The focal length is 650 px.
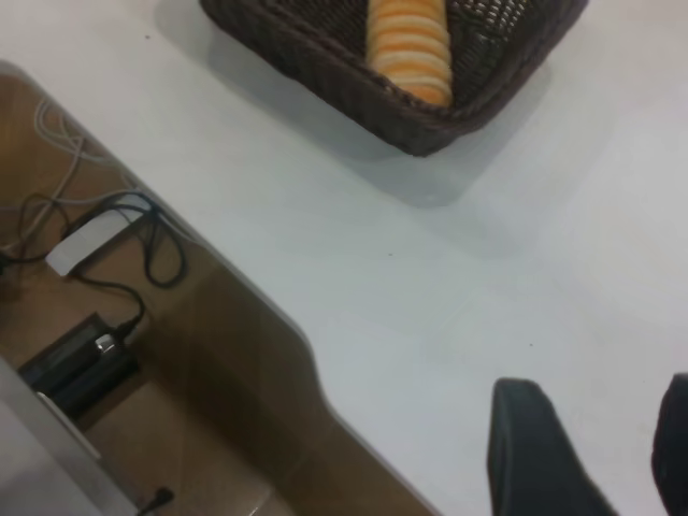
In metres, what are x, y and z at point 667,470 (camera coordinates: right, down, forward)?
(0.062, 0.039, 0.124)

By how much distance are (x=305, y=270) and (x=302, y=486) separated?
2.619 ft

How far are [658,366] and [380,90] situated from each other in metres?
0.265

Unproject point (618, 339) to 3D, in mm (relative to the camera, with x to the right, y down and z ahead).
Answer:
(193, 52, 456)

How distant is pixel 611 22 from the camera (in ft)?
1.900

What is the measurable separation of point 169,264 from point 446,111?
3.344ft

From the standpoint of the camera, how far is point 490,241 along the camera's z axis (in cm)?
48.0

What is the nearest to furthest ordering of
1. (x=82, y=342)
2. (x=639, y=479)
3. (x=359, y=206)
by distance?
(x=639, y=479) < (x=359, y=206) < (x=82, y=342)

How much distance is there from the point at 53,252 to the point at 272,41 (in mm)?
1016

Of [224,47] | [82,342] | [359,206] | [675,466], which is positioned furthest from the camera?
[82,342]

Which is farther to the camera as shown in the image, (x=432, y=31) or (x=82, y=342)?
(x=82, y=342)

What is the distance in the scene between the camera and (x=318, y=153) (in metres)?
0.499

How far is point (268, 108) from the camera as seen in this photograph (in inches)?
20.17

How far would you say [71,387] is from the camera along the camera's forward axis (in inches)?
46.87

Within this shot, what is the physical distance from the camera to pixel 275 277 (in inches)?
17.83

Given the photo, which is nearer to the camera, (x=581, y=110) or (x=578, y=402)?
(x=578, y=402)

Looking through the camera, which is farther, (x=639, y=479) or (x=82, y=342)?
(x=82, y=342)

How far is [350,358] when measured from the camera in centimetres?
43.4

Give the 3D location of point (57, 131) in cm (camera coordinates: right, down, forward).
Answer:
(-62.4, -29.3, 146.3)

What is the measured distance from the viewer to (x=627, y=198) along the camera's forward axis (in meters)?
0.505

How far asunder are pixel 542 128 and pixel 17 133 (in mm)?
1285

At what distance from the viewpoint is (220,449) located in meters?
1.177

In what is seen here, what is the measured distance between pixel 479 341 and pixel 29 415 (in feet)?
1.768
